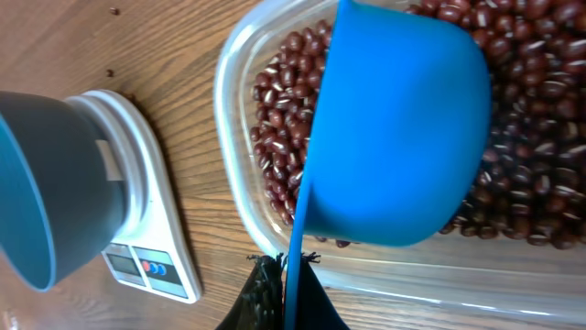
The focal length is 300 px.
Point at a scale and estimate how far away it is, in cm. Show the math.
Pixel: (147, 257)
Edge pixels: (97, 89), (159, 295)
Span in pixels = sqrt((159 - 97)**2 + (295 - 89)**2) = 215 px
Physical span ~ 21.7 cm
Distance from the camera = focal length * physical span / span in pixels = 300 * 21.7 / 215 = 30.3 cm
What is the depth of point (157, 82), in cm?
25.9
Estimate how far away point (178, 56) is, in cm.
23.8
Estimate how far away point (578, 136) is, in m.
0.093
